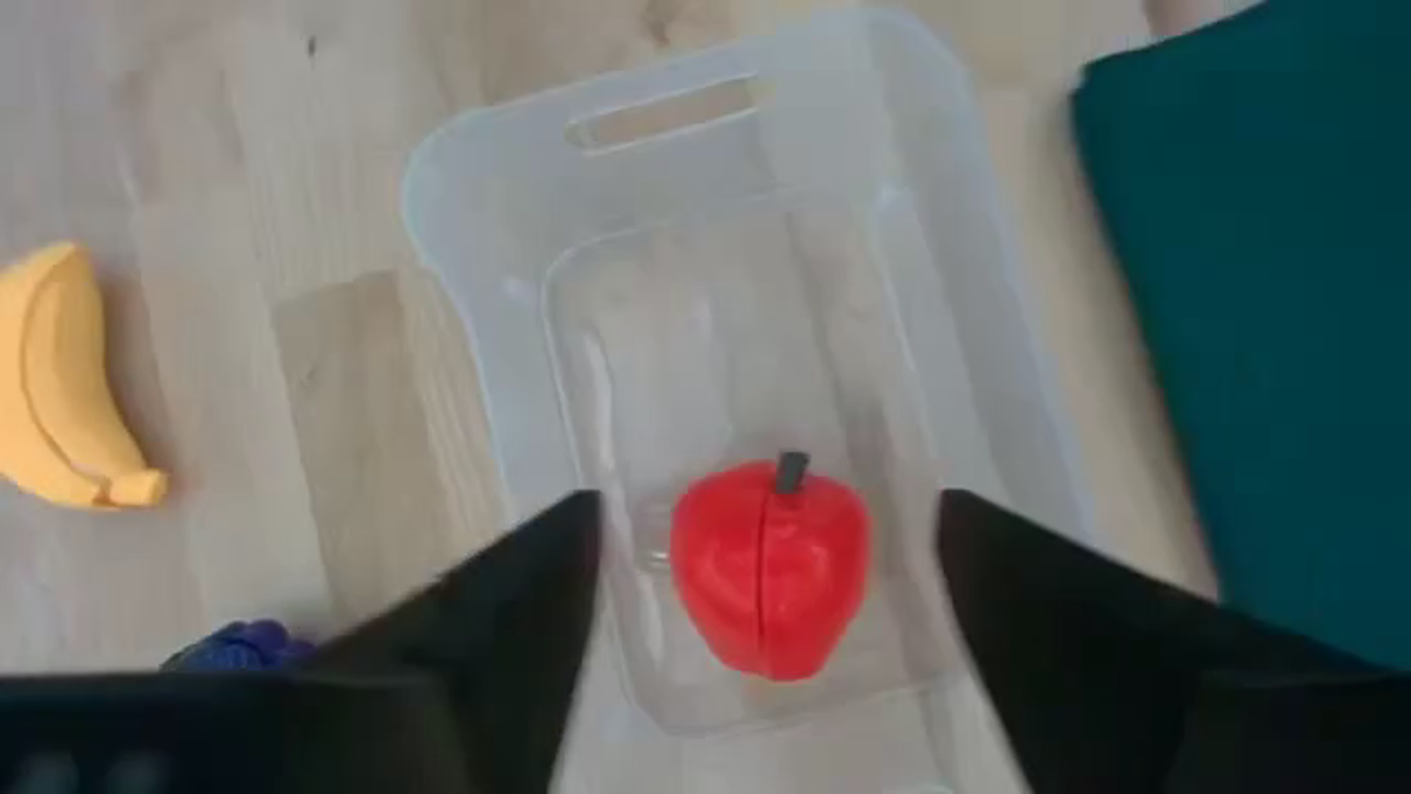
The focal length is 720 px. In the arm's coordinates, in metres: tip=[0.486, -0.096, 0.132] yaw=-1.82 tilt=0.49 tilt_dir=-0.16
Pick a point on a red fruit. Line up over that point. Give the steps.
Red fruit: at (766, 519)
Going straight down, the gripper lands at: (766, 517)
Offset right in the image ~ -0.001 m
Offset up in the image ~ 0.000 m
Image right, in the arm's axes = (cos(yaw), sin(yaw)) = (cos(-1.82), sin(-1.82)) = (-0.247, -0.969)
Image up, in the arm's axes = (-sin(yaw), cos(yaw)) = (0.969, -0.247)
Move = offset right * image right + offset up * image up = -0.001 * (-0.247, -0.969) + 0.000 * (0.969, -0.247) = (0.000, 0.001) m
New position = tip + move = (0.486, -0.096) + (0.000, 0.001) = (0.486, -0.095) m
Distance to move = sqrt(0.000**2 + 0.001**2) = 0.001 m
Lined up before moving (within 0.02 m)? 0.001 < 0.02, so yes
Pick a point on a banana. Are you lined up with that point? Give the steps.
Banana: at (71, 455)
Going straight down, the gripper lands at: (766, 517)
Offset right in the image ~ -0.225 m
Offset up in the image ~ 0.020 m
Image right, in the arm's axes = (cos(yaw), sin(yaw)) = (cos(-1.82), sin(-1.82)) = (-0.247, -0.969)
Image up, in the arm's axes = (-sin(yaw), cos(yaw)) = (0.969, -0.247)
Move = offset right * image right + offset up * image up = -0.225 * (-0.247, -0.969) + 0.020 * (0.969, -0.247) = (0.075, 0.213) m
New position = tip + move = (0.486, -0.096) + (0.075, 0.213) = (0.561, 0.117) m
Distance to move = sqrt(0.075**2 + 0.213**2) = 0.226 m
Lined up (within 0.02 m)? 0.226 >= 0.02, so no
